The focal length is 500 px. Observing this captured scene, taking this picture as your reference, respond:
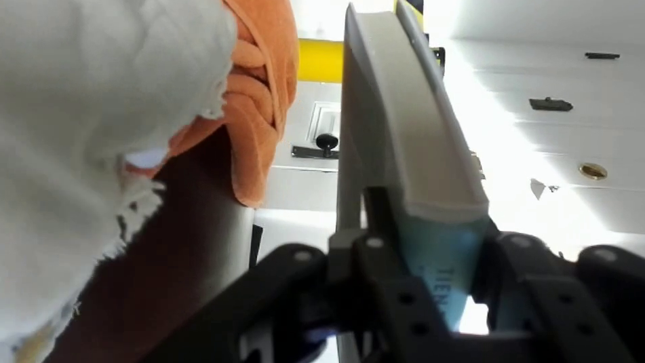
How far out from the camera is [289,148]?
1324 mm

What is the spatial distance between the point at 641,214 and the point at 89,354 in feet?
4.022

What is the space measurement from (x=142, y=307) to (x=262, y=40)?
18.1 centimetres

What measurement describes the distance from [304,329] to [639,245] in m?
1.175

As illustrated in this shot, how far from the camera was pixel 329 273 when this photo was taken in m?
0.122

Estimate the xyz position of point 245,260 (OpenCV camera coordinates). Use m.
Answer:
(-0.063, 0.065, 0.414)

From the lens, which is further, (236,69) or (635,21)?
(635,21)

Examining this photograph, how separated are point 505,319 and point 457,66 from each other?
1.760 meters

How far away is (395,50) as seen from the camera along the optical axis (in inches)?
7.13

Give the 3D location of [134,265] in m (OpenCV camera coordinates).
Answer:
(-0.106, 0.047, 0.283)

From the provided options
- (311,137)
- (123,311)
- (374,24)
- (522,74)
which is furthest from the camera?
(522,74)

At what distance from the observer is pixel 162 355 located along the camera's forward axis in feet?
0.293

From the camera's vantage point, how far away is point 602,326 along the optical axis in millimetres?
90

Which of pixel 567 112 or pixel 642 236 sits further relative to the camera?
pixel 567 112

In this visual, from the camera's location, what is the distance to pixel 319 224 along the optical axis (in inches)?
45.14

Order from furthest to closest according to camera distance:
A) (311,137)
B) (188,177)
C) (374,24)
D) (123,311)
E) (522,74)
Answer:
1. (522,74)
2. (311,137)
3. (188,177)
4. (123,311)
5. (374,24)

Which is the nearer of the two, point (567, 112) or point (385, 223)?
point (385, 223)

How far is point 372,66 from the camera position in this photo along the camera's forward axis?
176mm

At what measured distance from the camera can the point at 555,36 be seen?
1828mm

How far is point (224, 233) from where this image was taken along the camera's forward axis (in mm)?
361

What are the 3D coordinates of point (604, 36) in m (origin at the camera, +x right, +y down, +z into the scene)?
(1.032, -0.533, 1.806)

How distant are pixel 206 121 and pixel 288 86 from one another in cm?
12.2

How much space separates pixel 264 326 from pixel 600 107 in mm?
1692
